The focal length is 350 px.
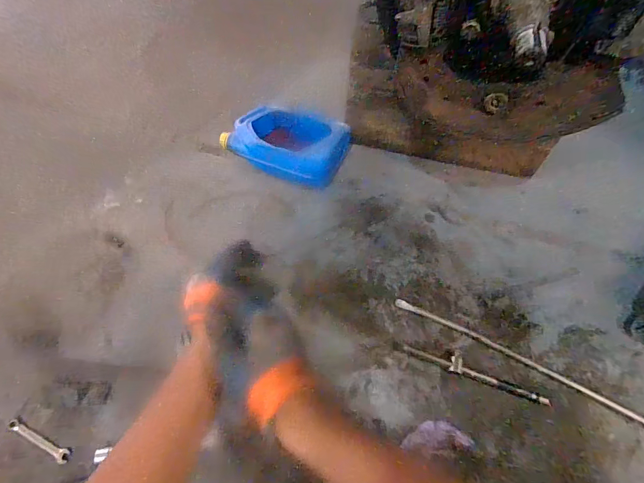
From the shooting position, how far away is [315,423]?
2.053 ft

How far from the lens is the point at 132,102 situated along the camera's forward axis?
95.5 cm

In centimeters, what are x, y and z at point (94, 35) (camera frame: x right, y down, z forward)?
(-59.0, -53.3, 84.5)

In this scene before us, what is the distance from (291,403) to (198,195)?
542mm

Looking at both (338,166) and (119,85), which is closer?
(338,166)

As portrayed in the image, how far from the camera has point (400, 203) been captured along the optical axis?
0.75 metres

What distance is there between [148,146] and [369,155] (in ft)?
2.06

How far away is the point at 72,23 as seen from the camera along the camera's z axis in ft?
2.62

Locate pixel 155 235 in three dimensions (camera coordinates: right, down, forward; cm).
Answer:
(-40.6, -1.7, 83.7)

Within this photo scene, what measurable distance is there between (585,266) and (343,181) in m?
0.48

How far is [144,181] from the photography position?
0.88 metres

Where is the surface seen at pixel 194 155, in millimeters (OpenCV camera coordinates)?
(-376, -255, 1004)

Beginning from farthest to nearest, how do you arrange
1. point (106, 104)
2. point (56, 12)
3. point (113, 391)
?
point (106, 104) > point (56, 12) > point (113, 391)

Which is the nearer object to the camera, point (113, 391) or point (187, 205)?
point (113, 391)

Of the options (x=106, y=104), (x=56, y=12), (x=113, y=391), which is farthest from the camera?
(x=106, y=104)

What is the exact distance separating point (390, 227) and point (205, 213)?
45.5 centimetres

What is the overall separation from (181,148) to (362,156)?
0.55m

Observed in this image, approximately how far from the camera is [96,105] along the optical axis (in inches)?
35.40

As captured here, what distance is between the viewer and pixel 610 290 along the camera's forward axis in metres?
0.45

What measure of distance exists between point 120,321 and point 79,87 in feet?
2.04

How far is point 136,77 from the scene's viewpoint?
0.94m

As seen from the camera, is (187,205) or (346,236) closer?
(346,236)

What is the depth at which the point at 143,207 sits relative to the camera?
2.833 ft
